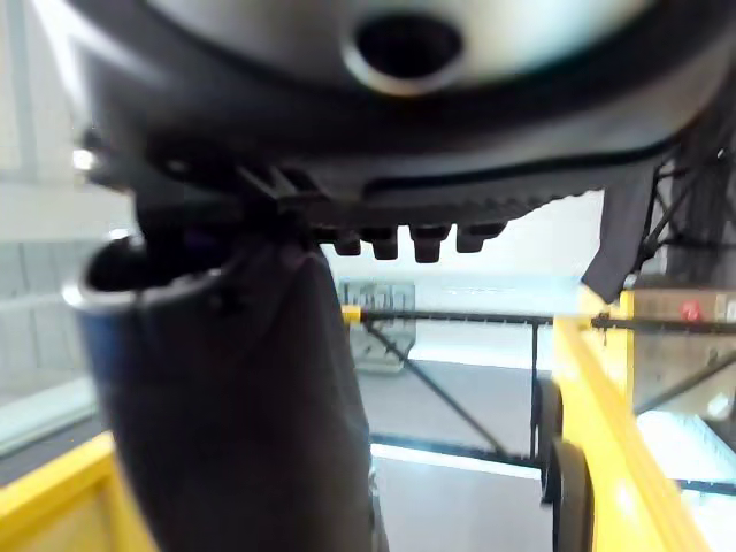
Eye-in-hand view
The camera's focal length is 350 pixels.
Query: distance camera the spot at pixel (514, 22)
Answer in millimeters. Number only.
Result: 42
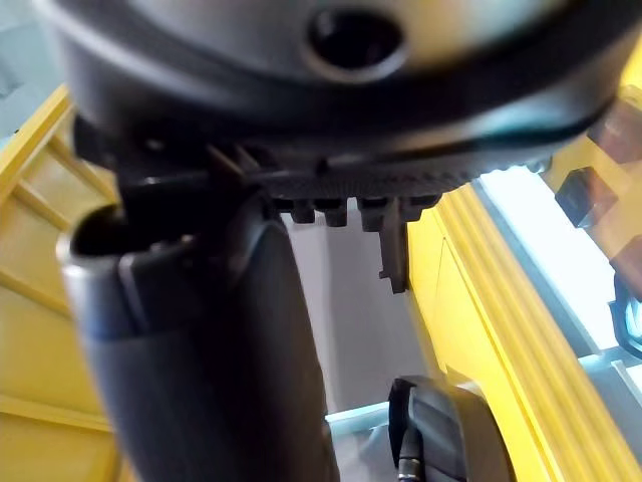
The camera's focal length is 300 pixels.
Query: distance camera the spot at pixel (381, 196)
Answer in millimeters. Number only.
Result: 77
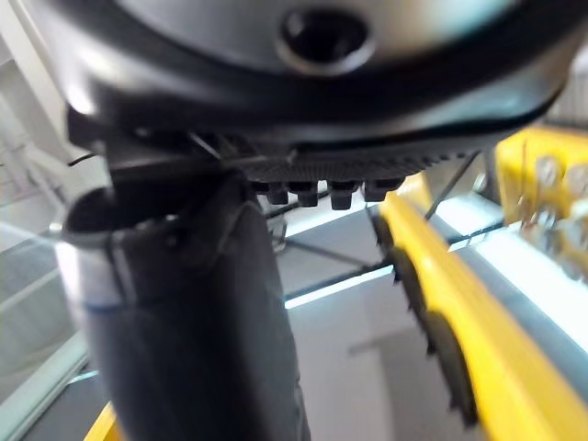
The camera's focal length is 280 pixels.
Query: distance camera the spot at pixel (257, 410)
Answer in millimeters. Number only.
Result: 62
